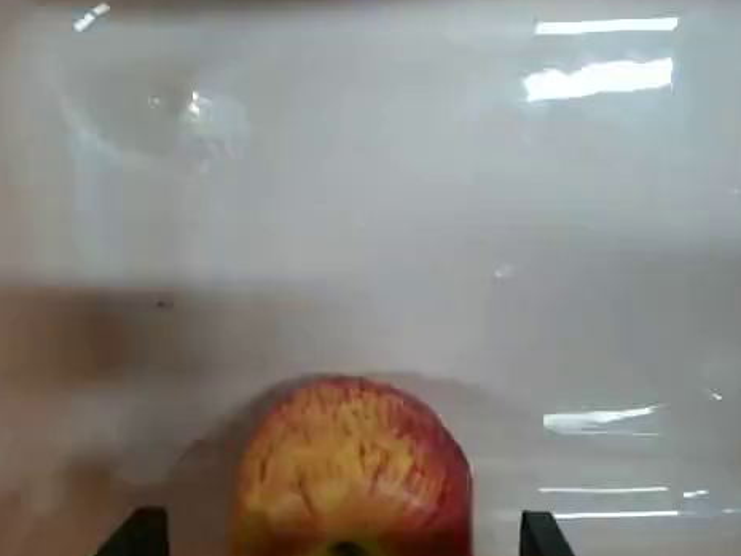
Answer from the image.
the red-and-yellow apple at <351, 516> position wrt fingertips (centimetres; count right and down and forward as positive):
+0.2, -0.7, -1.3
